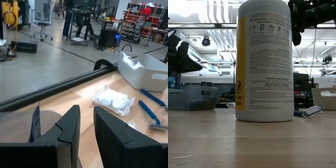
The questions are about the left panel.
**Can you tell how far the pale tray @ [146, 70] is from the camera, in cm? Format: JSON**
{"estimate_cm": 48.4}

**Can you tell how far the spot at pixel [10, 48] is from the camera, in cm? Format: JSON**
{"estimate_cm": 302.3}

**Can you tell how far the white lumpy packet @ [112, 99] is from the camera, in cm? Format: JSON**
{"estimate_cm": 39.1}

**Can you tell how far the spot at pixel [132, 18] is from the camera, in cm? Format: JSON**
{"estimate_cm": 488.2}

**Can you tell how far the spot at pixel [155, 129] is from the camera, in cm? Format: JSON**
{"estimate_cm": 34.8}

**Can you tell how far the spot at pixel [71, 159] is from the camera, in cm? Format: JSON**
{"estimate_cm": 5.9}

